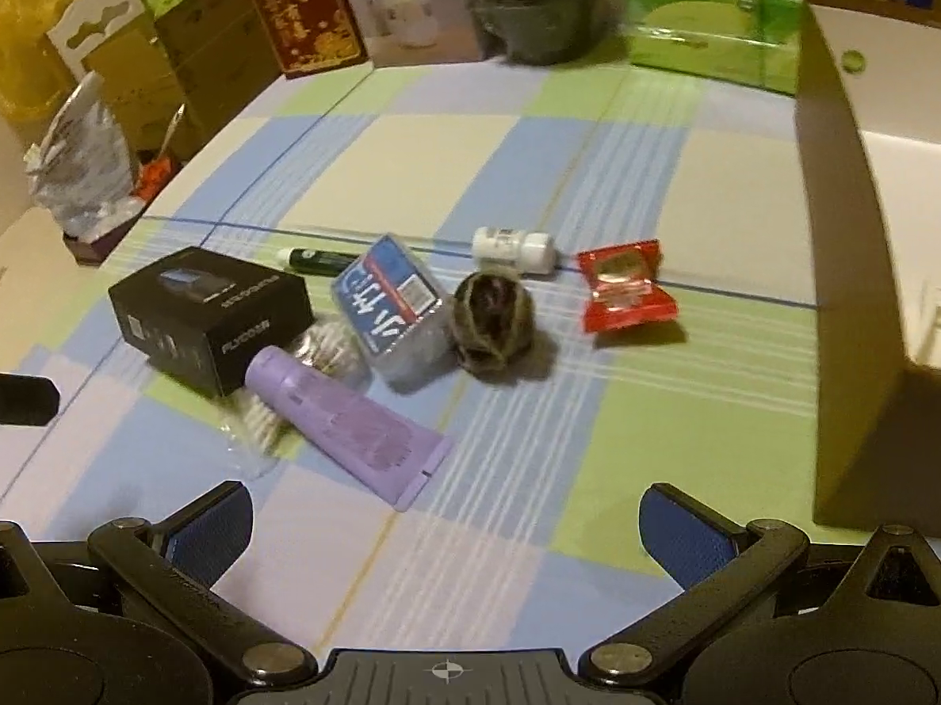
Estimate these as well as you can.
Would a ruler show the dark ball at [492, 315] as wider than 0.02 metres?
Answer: Yes.
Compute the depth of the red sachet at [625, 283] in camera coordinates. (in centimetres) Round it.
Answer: 31 centimetres.
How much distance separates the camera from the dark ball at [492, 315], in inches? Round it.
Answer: 12 inches.
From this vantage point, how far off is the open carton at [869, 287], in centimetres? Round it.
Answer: 18 centimetres.
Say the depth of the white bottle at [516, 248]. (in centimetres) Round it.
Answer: 36 centimetres.
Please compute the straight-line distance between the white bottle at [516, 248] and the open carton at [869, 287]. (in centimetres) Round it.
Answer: 21 centimetres.
